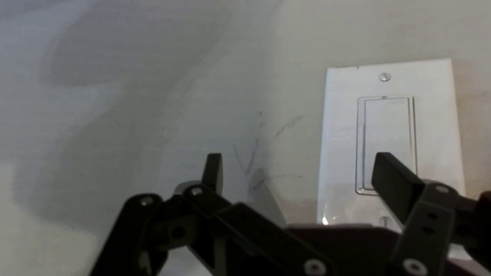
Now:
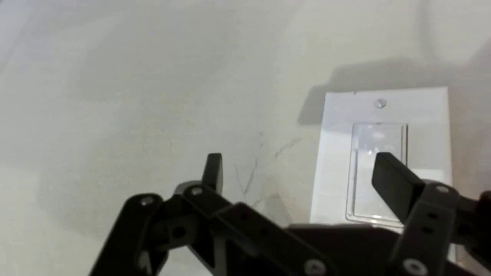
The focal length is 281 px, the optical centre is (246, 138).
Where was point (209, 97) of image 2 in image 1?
[201, 77]
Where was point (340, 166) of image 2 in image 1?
[347, 142]
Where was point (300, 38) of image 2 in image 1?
[297, 12]
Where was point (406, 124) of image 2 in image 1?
[412, 96]
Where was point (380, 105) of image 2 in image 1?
[385, 79]
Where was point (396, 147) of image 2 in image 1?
[403, 120]
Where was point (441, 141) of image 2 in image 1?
[448, 112]
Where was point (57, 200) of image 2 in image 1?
[36, 193]
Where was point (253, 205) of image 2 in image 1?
[256, 187]
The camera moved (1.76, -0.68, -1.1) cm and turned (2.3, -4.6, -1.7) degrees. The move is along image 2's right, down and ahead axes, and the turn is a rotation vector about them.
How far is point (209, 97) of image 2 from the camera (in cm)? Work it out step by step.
Match in image 1: (201, 77)
Lens distortion: small
With the camera's turn undone = (201, 77) rotated by (-2.3, 4.6, 1.7) degrees = (226, 88)
Shift in x = 226 - 209 = 17 px
Pixels from centre = 226 - 246 = -20 px
Depth = (focal length * move right - pixels from centre * move ahead) / shift = (281 * 1.76 - (-20) * (-1.1)) / 17 = (494.56 - 22) / 17 = 472.56 / 17 = 27.8 cm
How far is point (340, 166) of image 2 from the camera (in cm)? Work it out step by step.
Match in image 1: (347, 142)
Lens distortion: small
With the camera's turn undone = (347, 142) rotated by (-2.3, 4.6, 1.7) degrees = (373, 157)
Shift in x = 373 - 340 = 33 px
Pixels from centre = 373 - 246 = 127 px
Depth = (focal length * move right - pixels from centre * move ahead) / shift = (281 * 1.76 - 127 * (-1.1)) / 33 = (494.56 - (-139.7)) / 33 = 634.26 / 33 = 19.2 cm
